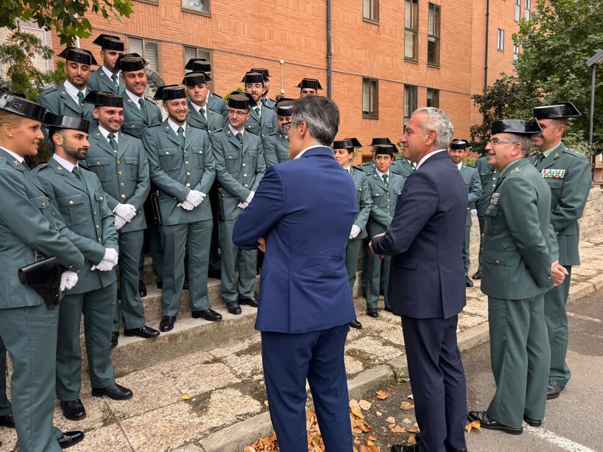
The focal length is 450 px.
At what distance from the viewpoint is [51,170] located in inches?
127

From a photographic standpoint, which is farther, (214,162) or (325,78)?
(325,78)

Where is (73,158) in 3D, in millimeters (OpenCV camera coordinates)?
(-1669, -494, 3311)

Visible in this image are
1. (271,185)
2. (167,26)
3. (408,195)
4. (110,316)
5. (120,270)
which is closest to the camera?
(271,185)

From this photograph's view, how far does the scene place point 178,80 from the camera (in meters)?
11.3

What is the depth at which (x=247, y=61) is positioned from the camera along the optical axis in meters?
12.2

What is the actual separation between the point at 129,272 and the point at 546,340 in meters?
3.53

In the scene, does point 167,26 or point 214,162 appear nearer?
point 214,162

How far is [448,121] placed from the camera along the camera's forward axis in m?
2.78

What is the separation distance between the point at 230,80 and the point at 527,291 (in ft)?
33.8

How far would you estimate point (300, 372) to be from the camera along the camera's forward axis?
2.40m

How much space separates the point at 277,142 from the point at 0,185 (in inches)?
143

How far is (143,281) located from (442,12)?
57.9ft

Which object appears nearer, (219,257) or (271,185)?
(271,185)

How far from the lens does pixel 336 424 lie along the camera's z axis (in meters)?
2.54

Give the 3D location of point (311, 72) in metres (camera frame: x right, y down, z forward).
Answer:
(0.32, -4.66, 13.77)

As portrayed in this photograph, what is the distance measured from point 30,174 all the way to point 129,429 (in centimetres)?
184

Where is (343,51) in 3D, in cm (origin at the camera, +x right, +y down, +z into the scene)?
(136, -563, 1453)

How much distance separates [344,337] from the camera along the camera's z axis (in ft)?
8.43

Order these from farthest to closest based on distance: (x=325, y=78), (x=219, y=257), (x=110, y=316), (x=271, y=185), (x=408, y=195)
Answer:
(x=325, y=78)
(x=219, y=257)
(x=110, y=316)
(x=408, y=195)
(x=271, y=185)

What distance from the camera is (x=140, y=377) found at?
3.94 m

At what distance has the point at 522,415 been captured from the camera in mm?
3303

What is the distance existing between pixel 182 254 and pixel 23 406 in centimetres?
210
